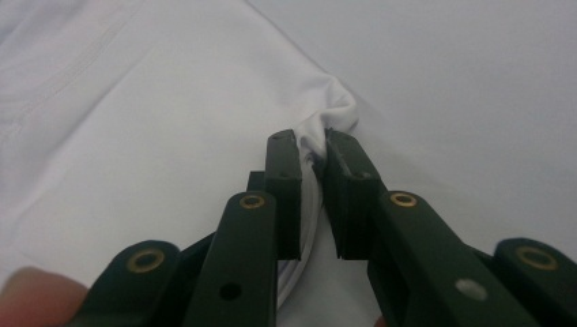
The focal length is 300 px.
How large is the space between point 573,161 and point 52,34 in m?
0.257

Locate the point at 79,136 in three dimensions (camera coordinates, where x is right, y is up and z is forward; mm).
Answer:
(-99, 13, 140)

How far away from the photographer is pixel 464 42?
125 mm

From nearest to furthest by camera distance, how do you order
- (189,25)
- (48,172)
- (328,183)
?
(328,183) < (48,172) < (189,25)

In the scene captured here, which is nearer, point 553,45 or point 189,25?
point 553,45

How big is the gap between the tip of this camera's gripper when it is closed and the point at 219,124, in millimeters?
48

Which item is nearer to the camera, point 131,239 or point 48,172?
point 131,239

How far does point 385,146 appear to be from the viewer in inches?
4.43

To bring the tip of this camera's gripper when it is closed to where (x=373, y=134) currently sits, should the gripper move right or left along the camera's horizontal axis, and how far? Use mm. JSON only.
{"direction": "right", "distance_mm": 24}

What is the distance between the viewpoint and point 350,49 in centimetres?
13.3

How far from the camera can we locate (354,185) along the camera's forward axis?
0.245 ft

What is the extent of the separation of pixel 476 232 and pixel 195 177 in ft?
0.340

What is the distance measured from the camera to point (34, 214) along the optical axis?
11.8 centimetres

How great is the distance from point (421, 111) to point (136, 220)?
0.118 m

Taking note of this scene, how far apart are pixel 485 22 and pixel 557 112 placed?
0.049 m

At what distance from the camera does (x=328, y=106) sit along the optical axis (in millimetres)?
109

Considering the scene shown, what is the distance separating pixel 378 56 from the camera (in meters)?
0.129

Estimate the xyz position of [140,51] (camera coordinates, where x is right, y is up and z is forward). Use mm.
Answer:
(-78, 59, 155)

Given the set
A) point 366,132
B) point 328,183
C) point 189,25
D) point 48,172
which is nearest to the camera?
point 328,183

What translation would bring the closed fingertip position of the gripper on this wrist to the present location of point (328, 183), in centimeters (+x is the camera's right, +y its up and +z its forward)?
(0.4, 0.0, -2.2)

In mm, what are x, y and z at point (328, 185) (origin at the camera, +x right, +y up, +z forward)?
(12, -7, 91)

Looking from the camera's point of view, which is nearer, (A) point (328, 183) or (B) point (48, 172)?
(A) point (328, 183)

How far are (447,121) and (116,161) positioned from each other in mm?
139

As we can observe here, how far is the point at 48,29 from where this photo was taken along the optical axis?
0.175m

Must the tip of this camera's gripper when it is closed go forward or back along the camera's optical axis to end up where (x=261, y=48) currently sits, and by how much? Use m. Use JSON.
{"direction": "forward", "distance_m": 0.029}

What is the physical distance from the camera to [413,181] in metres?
0.105

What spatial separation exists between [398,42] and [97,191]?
14.4 centimetres
